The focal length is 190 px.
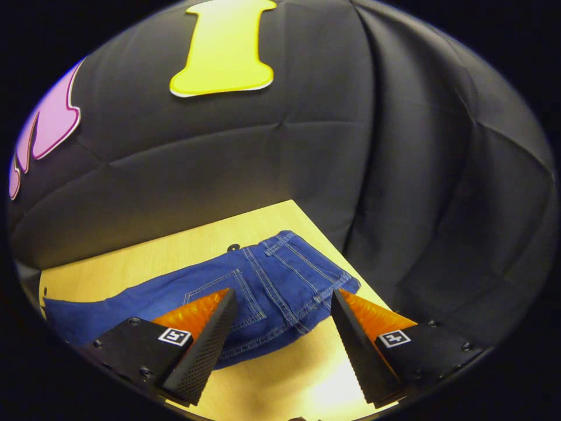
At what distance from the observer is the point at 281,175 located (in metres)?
0.406

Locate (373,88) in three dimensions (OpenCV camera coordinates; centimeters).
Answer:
(23.0, -34.8, 32.9)

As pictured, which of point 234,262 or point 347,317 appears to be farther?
point 234,262

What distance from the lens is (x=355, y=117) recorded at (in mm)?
375

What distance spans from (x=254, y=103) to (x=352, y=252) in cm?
67.3

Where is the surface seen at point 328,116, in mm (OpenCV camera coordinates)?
(103, -233, 350)

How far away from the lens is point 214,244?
36.5 cm

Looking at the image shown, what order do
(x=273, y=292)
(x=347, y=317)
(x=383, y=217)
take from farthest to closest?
1. (x=383, y=217)
2. (x=273, y=292)
3. (x=347, y=317)

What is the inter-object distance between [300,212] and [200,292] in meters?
0.291

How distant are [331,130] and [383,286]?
26.39 inches

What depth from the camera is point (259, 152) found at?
34.8 centimetres

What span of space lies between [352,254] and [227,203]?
548mm

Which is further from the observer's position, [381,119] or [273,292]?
[381,119]

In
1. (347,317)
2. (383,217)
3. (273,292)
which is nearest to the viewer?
(347,317)

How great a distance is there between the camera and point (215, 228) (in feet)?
1.329

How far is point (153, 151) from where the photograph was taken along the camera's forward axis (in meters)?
0.253

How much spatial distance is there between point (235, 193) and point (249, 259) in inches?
7.07

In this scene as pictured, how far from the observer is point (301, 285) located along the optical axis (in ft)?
0.727

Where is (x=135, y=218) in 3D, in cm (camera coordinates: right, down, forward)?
(-31.5, 1.7, 31.9)

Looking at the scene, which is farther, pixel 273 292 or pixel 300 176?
pixel 300 176

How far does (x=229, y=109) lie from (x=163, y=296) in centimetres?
35.4

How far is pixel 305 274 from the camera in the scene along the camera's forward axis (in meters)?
0.236

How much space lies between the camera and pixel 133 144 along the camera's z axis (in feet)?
0.739
